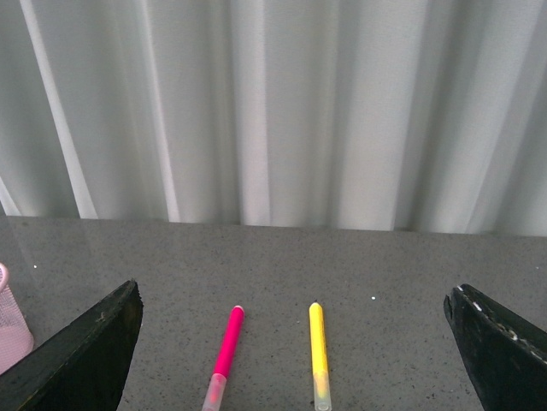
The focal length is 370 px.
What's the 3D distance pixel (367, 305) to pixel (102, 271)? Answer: 37.4 cm
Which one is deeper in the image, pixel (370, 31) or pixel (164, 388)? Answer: pixel (370, 31)
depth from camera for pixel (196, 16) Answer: 51.3 cm
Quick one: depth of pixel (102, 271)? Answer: 52.6 cm
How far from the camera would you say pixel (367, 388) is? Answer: 36.1 cm
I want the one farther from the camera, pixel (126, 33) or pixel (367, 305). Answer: pixel (126, 33)
